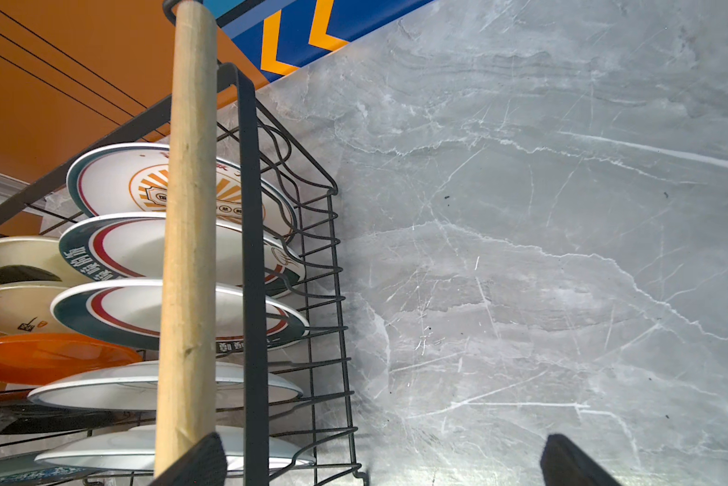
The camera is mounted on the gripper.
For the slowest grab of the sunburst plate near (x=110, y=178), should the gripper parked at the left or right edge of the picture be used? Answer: right
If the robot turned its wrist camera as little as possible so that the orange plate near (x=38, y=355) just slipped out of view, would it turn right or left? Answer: right
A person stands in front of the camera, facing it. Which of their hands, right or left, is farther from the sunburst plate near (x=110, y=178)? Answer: left
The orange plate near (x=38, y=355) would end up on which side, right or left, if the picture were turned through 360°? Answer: left
